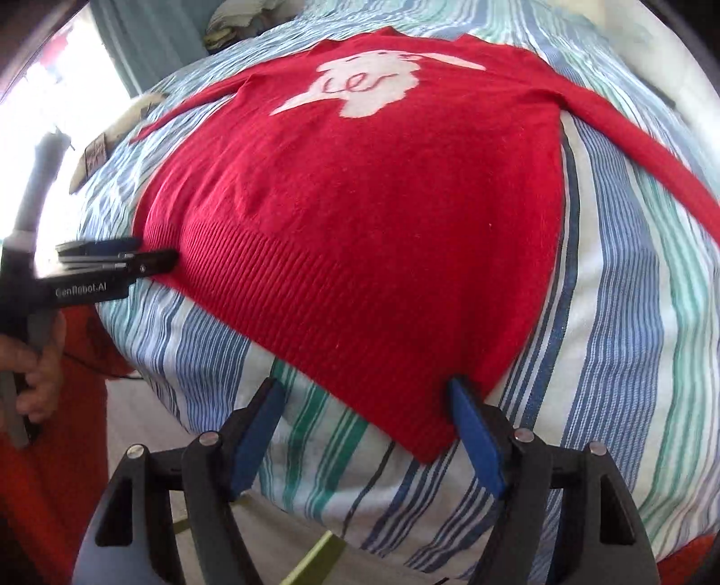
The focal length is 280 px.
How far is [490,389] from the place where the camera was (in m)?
0.112

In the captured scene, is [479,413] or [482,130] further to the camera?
[482,130]

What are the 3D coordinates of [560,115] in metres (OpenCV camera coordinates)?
(0.161, -0.182, 0.161)

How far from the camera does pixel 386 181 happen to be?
13.9 centimetres

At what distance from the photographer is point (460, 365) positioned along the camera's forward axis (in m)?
0.119

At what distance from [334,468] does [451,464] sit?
51 millimetres

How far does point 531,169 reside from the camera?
0.140m

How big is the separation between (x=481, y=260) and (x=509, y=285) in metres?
0.018

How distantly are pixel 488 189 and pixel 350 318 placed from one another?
102 mm

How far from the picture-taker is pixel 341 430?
0.118 meters

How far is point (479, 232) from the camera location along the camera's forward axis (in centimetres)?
12.9

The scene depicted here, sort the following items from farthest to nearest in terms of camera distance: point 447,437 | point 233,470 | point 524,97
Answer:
point 524,97 → point 447,437 → point 233,470

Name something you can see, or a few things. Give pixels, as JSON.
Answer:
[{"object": "blue curtain", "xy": [126, 49]}, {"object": "pillow", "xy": [140, 108]}]

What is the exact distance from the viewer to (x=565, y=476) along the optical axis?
0.214 ft

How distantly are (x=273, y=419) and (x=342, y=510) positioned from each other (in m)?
0.056

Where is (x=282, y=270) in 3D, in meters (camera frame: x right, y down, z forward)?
(-0.042, -0.026, 0.128)

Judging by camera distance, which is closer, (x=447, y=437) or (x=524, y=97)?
(x=447, y=437)

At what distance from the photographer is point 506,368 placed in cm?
11.2
